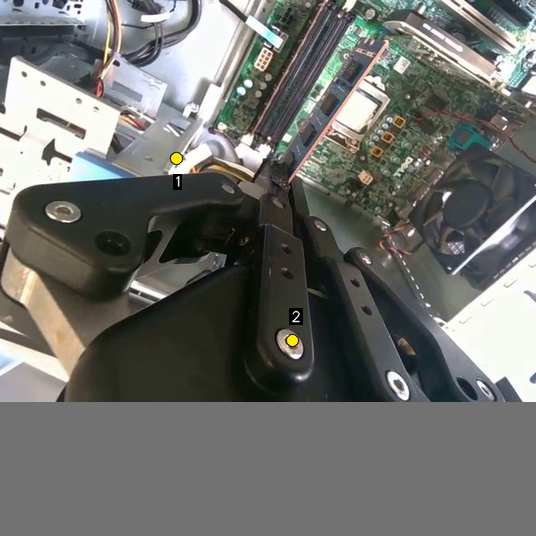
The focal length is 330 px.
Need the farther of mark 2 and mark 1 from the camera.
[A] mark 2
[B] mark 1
B

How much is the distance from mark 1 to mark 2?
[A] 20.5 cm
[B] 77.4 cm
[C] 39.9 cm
A

